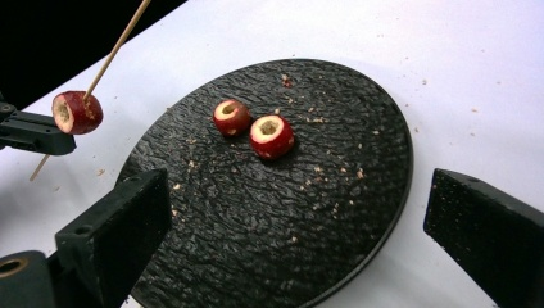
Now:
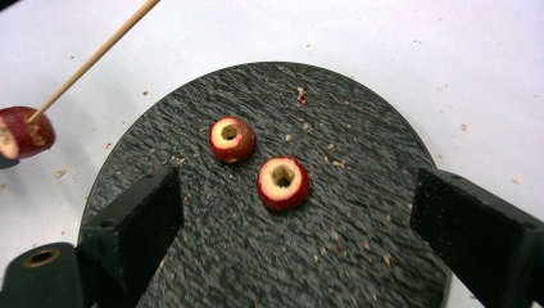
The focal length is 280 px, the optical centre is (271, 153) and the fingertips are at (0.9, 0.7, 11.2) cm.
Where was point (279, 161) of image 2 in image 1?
[266, 118]
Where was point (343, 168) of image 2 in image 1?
[322, 123]
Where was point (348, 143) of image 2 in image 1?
[325, 105]
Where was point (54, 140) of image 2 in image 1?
[101, 118]
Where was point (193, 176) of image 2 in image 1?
[203, 148]
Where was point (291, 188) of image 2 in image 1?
[276, 132]
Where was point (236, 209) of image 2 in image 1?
[236, 167]
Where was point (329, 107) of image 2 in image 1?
[308, 85]
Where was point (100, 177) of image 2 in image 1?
[129, 159]
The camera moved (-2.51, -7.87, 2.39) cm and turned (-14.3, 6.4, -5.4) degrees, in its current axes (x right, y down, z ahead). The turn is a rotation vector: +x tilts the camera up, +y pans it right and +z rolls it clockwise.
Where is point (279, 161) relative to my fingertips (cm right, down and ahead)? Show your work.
In image 1: (266, 118)
Lens distortion: small
With the camera's turn undone = (266, 118) rotated by (14.3, -6.4, 5.4) degrees = (240, 41)
Parallax in y = 41 - 161 = -120 px
Pixels from centre = 41 - 153 = -112 px
Depth = (focal length × move down - pixels from centre × move ahead) / parallax = (280 × (-7.87) - (-112) × 2.39) / (-120) = (-2203.6 - (-267.68)) / (-120) = -1935.92 / (-120) = 16.1 cm
Right of the camera = (x - centre x) × depth / focal length = (279 - 271) × 16.1 / 280 = 0.5 cm
Down from the camera = (y - centre y) × depth / focal length = (161 - 153) × 16.1 / 280 = 0.5 cm
Offset = (right, down, depth) - fingertips = (0.5, 0.5, 16.1) - (0.9, 0.7, 11.2) = (-0.4, -0.2, 4.9) cm
Would closing now pinch that exact spot? no
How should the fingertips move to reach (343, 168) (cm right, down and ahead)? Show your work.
In image 1: (322, 123)
Lens distortion: small
With the camera's turn undone = (322, 123) rotated by (14.3, -6.4, 5.4) degrees = (298, 54)
Parallax in y = 54 - 168 = -114 px
Pixels from centre = 54 - 153 = -99 px
Depth = (focal length × move down - pixels from centre × move ahead) / parallax = (280 × (-7.87) - (-99) × 2.39) / (-114) = (-2203.6 - (-236.61)) / (-114) = -1966.99 / (-114) = 17.3 cm
Right of the camera = (x - centre x) × depth / focal length = (343 - 271) × 17.3 / 280 = 4.4 cm
Down from the camera = (y - centre y) × depth / focal length = (168 - 153) × 17.3 / 280 = 0.9 cm
Offset = (right, down, depth) - fingertips = (4.4, 0.9, 17.3) - (0.9, 0.7, 11.2) = (3.5, 0.2, 6.1) cm
Would closing now pinch that exact spot? no
